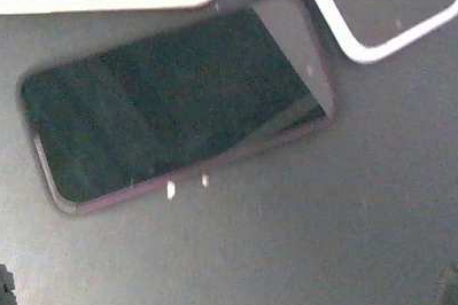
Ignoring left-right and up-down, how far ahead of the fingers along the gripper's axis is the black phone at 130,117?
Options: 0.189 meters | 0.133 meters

0.133 meters

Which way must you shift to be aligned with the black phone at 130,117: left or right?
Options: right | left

left

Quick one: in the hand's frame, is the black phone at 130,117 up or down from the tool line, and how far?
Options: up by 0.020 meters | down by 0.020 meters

down by 0.020 meters

